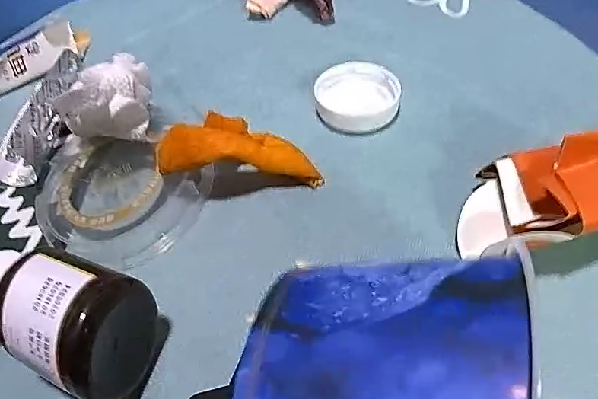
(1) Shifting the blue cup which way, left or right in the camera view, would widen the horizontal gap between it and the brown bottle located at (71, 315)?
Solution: right
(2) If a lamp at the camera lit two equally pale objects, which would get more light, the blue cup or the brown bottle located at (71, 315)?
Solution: the blue cup
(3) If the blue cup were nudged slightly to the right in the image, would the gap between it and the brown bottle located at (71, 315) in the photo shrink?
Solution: no
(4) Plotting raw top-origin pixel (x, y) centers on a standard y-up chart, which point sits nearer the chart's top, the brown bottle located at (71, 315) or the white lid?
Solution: the brown bottle
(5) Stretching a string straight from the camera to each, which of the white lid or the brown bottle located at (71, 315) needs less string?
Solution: the brown bottle
